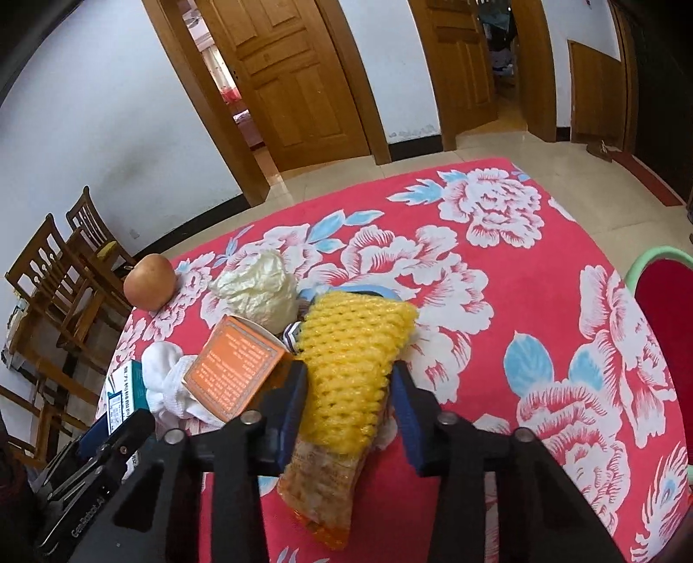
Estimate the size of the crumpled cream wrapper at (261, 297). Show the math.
True span: about 4.9 cm
Edge pixels: (239, 263), (283, 330)
Span in the image = sqrt((283 - 239)^2 + (330 - 263)^2) = 80 px
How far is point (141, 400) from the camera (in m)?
0.138
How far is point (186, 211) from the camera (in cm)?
162.3
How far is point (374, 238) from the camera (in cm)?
22.1
